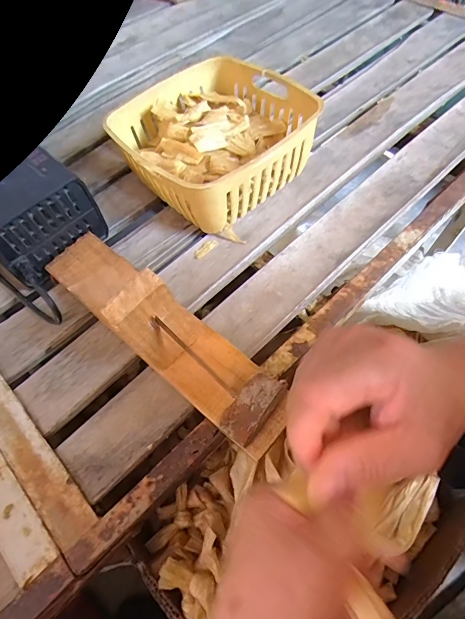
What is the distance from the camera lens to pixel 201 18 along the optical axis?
0.626m

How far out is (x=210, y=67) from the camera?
1.461ft

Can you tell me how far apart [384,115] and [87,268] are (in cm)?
41.1

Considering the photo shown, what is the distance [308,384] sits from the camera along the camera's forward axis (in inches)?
6.77

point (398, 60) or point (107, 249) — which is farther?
point (398, 60)

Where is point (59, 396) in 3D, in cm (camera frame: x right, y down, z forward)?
(-15.7, 7.9, 34.2)

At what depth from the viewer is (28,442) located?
0.324 m

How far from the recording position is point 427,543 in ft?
1.273

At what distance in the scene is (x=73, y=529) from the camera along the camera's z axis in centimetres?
29.1

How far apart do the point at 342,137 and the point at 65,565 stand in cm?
51.0

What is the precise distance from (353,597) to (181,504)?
241mm

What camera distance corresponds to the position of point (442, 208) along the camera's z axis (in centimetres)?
41.7

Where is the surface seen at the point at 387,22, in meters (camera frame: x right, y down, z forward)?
(0.241, -0.446, 0.586)

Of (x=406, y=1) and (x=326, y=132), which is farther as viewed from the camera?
(x=406, y=1)

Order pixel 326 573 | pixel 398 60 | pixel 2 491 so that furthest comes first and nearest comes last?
pixel 398 60 > pixel 2 491 > pixel 326 573

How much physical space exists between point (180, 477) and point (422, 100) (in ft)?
1.751

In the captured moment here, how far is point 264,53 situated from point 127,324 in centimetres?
54.2

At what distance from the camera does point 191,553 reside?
14.49 inches

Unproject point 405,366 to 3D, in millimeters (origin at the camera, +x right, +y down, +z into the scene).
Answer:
(79, 26, 172)

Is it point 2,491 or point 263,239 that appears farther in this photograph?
point 263,239

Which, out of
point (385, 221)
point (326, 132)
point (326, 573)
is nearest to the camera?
point (326, 573)

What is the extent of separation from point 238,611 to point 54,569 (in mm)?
186

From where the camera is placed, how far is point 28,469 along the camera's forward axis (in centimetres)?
31.3
